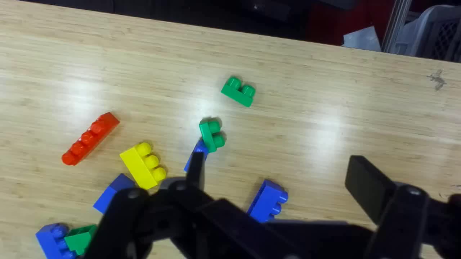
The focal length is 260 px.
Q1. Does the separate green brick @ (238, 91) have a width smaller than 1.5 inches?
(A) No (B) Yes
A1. A

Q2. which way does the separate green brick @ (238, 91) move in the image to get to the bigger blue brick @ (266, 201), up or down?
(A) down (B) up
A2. A

